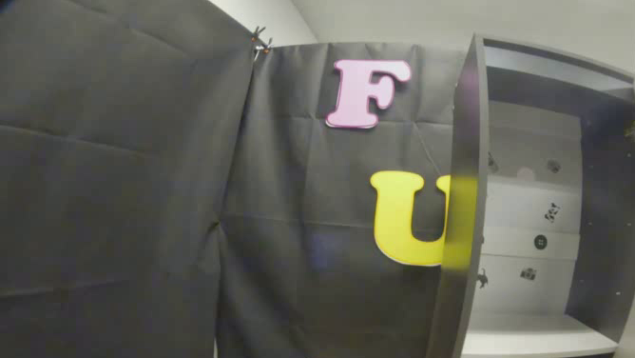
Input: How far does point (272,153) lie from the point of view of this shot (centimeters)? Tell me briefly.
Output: Maybe 109.2 centimetres.
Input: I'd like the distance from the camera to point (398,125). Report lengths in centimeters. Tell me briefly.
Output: The camera is 100.5 centimetres from point (398,125).
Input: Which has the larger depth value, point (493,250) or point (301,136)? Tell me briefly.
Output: Point (301,136) is the more distant one.
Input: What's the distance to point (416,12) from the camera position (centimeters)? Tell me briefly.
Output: 189.0 centimetres or so.
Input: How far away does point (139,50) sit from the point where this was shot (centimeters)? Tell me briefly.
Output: I'd say 80.1 centimetres.
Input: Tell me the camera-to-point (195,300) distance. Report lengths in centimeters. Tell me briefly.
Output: Looks like 89.4 centimetres.
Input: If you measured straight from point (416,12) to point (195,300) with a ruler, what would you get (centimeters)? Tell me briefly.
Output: Approximately 240.4 centimetres.
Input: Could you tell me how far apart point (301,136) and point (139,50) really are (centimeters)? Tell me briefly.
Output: It's about 69.9 centimetres.
